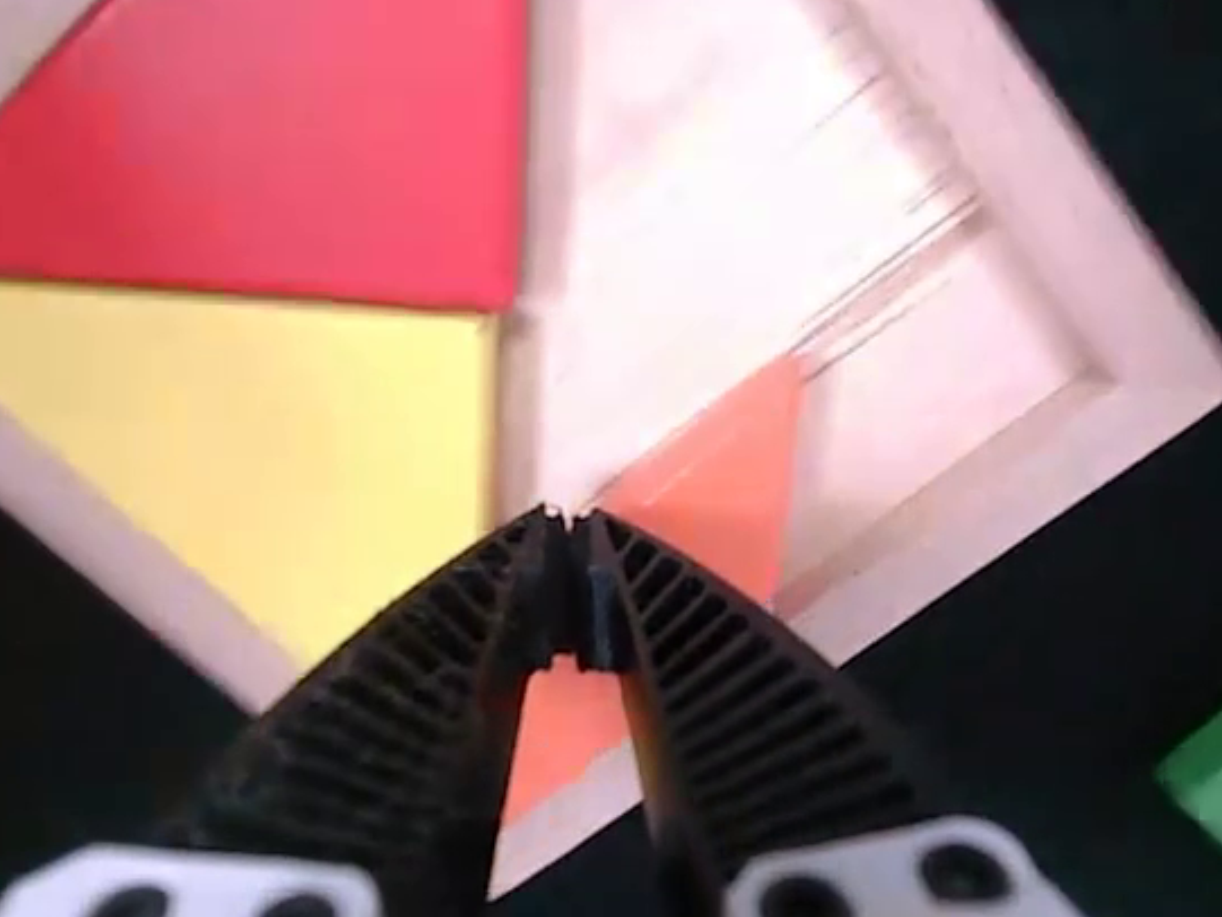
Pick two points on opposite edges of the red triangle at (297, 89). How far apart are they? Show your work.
Actual span: about 5.1 cm
Edges: (28, 82), (525, 95)
Span in the image = sqrt((525 - 28)^2 + (95 - 82)^2) = 497 px
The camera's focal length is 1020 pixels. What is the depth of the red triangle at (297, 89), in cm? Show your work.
Distance = focal length * actual span / span in the image = 1020 * 5.1 / 497 = 10.5 cm
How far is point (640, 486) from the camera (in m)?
0.13
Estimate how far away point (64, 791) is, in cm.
14.1
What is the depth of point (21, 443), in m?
0.12
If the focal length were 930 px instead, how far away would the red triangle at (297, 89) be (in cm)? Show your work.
Distance = focal length * actual span / span in the image = 930 * 5.1 / 497 = 9.5 cm
